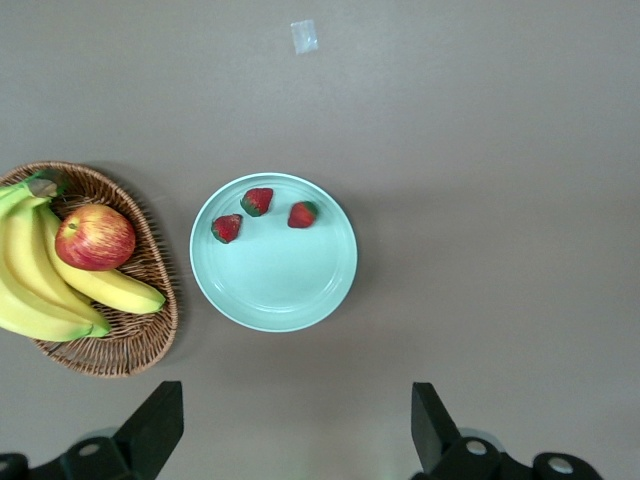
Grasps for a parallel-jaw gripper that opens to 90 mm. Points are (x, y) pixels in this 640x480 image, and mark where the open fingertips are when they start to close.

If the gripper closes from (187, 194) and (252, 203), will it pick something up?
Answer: No

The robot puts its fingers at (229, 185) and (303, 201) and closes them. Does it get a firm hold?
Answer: No

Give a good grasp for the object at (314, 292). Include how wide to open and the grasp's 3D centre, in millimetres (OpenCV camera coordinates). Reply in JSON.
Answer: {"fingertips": [[191, 215], [245, 240]], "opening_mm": 71, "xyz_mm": [-125, -19, 466]}

